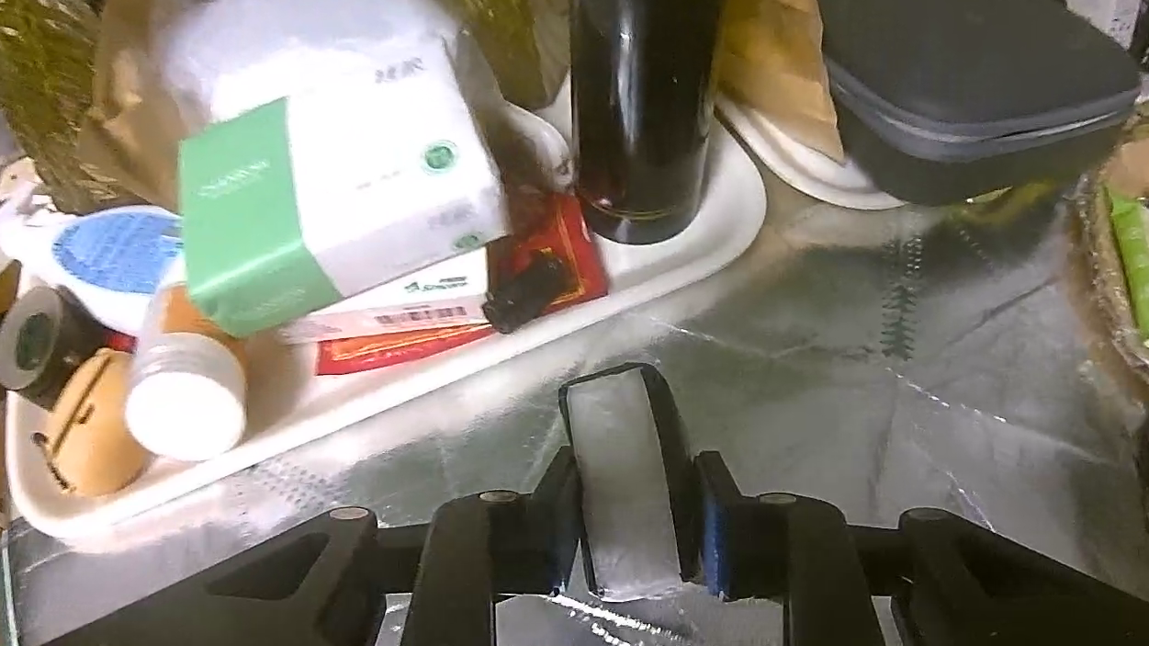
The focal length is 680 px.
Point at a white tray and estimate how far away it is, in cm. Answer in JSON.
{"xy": [842, 184], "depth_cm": 35.4}
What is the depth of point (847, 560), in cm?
8.1
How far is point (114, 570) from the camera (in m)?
0.234
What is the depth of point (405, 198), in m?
0.243
